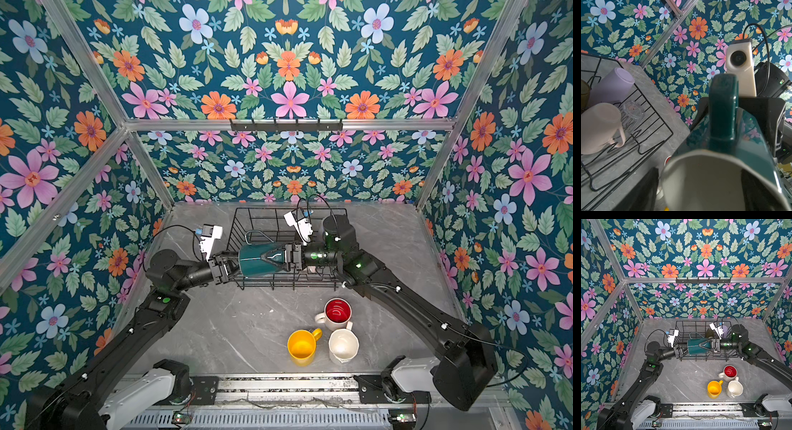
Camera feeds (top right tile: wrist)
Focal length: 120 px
<question>So is the lilac tumbler at [614, 84] left of the fingers, or right of them?</question>
<answer>left</answer>
<question>Operator check: the pale pink mug at [592, 129] left or right of TCP?</question>
<answer>left</answer>
<question>How far must you still advance to be level with the pale pink mug at [592, 129]? Roughly is fine.</question>
<answer>14 cm</answer>
<question>How far does the hand need to go straight ahead to be even with the lilac tumbler at [614, 84]? Roughly is fine.</question>
<answer>26 cm</answer>
